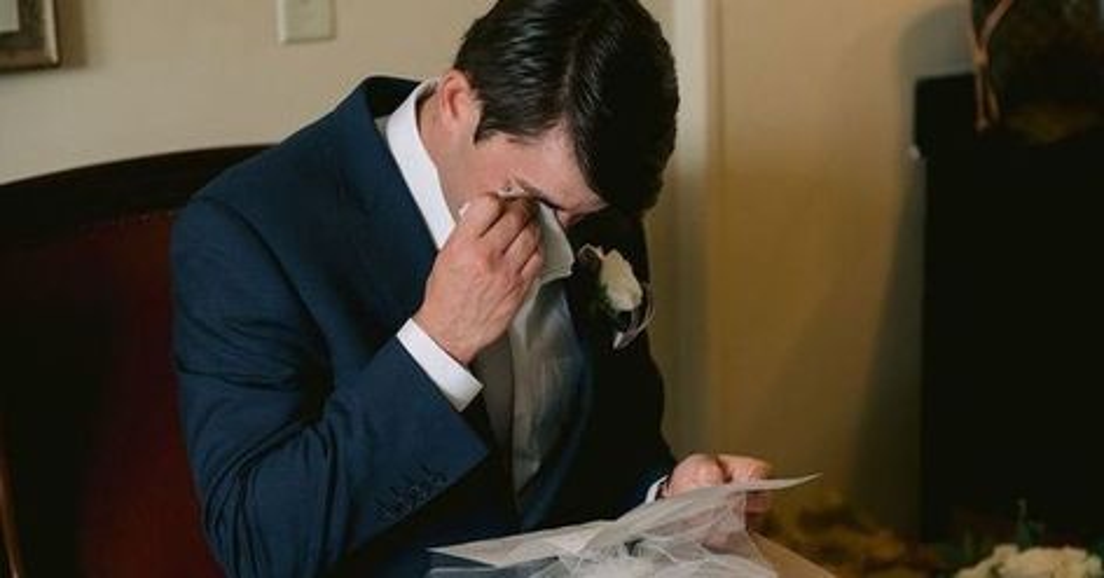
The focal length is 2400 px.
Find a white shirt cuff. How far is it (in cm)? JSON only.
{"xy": [440, 366], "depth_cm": 190.7}
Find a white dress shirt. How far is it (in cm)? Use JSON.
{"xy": [529, 335], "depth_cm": 210.2}
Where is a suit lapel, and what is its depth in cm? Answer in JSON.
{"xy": [387, 214], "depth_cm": 200.9}
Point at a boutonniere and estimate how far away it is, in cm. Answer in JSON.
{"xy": [618, 293], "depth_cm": 211.5}
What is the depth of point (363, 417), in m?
1.897
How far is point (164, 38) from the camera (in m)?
2.359
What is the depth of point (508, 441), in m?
2.085
